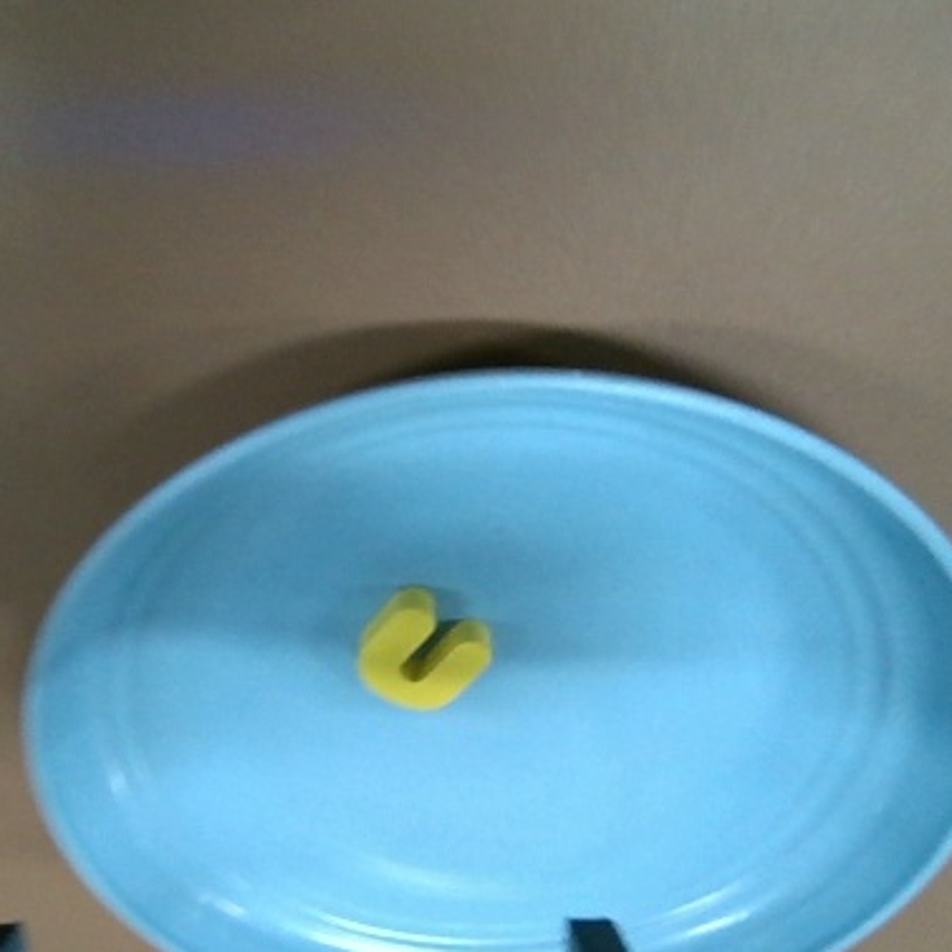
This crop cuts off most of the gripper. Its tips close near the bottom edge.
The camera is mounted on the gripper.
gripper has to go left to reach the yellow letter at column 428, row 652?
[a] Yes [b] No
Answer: b
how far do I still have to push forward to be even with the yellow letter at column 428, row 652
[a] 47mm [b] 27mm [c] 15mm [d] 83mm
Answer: a
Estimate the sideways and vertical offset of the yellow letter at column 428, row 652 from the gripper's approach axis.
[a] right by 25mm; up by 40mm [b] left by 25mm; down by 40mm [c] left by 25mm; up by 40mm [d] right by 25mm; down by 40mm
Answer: a
